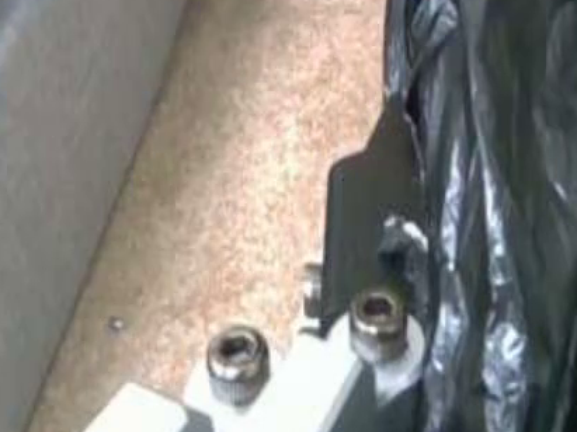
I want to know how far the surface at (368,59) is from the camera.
59.1 cm
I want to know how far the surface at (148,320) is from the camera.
51.1 cm
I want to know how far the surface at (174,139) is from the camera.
59.4 cm
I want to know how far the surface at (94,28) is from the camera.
50.7 cm
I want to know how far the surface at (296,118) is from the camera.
57.5 cm
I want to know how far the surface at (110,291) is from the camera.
53.3 cm
